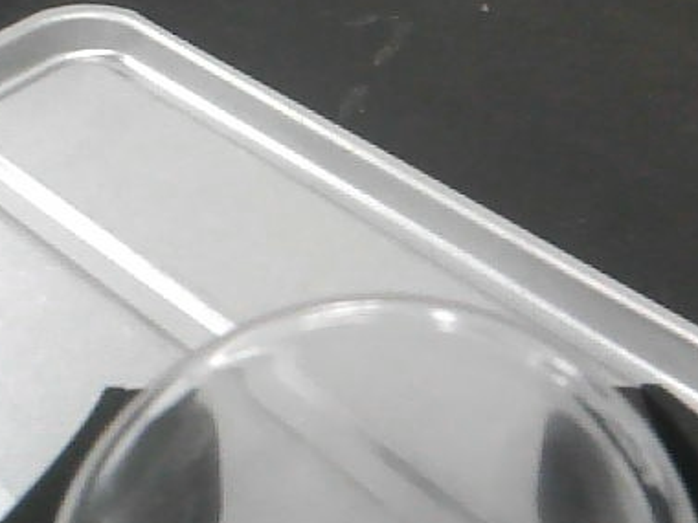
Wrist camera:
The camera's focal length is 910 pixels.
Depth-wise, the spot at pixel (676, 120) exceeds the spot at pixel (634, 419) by 10.4 centimetres.
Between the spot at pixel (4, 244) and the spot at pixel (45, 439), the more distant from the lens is the spot at pixel (4, 244).
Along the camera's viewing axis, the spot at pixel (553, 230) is 17.8 centimetres out.
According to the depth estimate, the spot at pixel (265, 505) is 11.9 centimetres from the camera.
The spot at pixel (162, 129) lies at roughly 18.2 centimetres from the camera.
